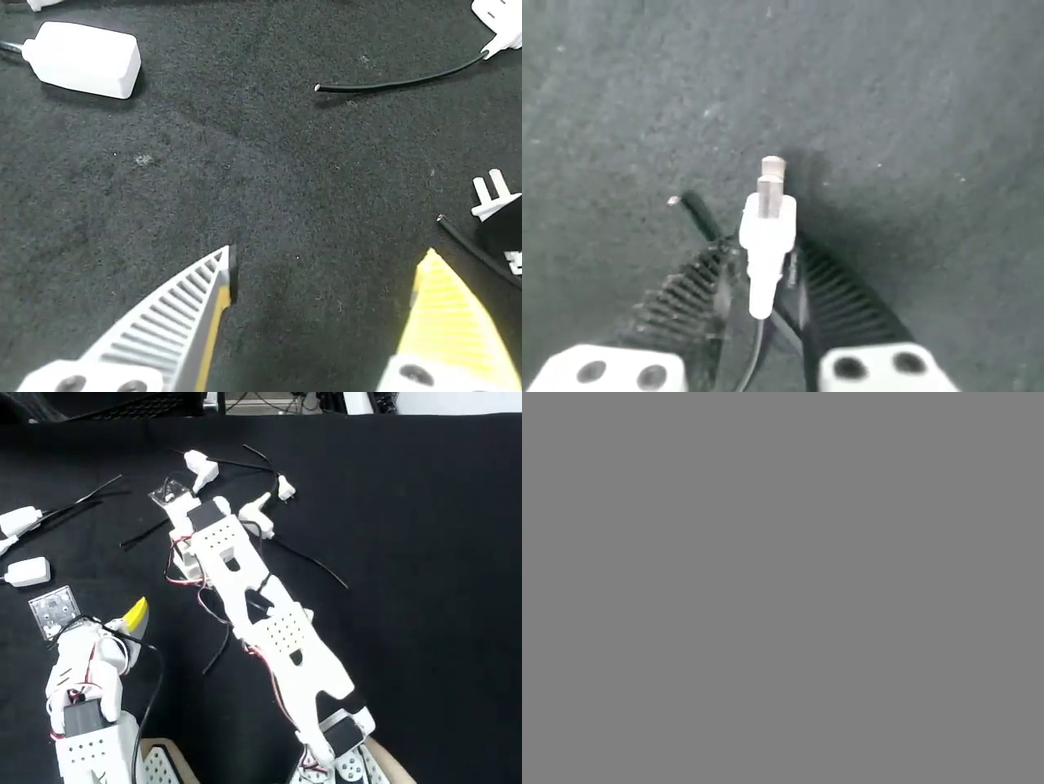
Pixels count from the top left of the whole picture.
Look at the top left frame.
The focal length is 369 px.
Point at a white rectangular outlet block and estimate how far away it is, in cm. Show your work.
Location: (82, 60)
Opposite edges: (75, 89), (87, 26)
Size in the image = √((87 − 75)² + (89 − 26)²) = 64 px
True size ≈ 3.3 cm
Distance = focal length × true size / size in the image = 369 × 3.3 / 64 = 19.0 cm
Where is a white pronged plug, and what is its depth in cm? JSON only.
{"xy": [494, 206], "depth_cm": 19.3}
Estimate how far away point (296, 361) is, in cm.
15.6
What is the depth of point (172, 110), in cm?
20.0
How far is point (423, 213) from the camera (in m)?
0.195
